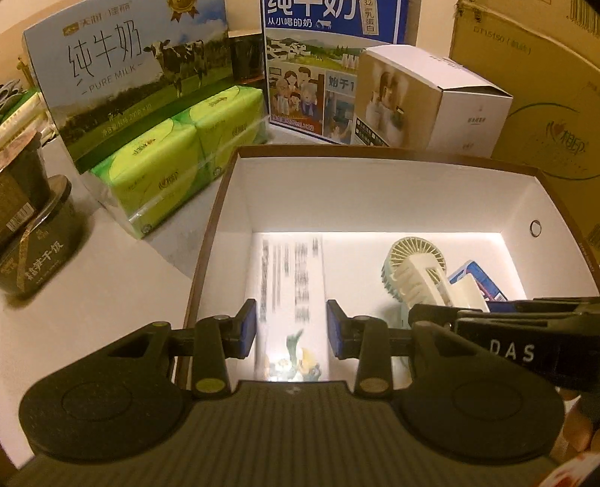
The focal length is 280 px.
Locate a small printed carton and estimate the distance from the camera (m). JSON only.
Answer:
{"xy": [291, 300], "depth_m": 0.266}

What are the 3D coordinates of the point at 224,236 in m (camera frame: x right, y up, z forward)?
(-0.051, 0.001, 0.202)

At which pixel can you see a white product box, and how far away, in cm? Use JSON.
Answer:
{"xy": [431, 97], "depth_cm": 19.4}

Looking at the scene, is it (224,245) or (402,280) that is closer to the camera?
(224,245)

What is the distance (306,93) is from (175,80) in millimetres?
200

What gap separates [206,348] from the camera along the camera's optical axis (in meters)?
0.078

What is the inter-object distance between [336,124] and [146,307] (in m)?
0.363

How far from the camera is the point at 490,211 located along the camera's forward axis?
277mm

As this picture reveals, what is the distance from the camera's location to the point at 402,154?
0.230 metres

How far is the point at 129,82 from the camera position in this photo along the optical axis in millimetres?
254

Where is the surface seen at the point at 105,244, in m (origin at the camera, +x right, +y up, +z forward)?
(-0.251, -0.008, 0.314)

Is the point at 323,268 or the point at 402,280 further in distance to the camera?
the point at 323,268

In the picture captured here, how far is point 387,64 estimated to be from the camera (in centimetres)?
22.6

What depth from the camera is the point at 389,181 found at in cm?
25.3

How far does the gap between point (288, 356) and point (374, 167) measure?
0.185 metres

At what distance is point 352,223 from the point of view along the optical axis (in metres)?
0.302

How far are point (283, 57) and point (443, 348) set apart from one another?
435 millimetres

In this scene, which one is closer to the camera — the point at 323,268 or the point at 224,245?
the point at 224,245

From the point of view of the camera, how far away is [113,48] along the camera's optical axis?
0.209 metres
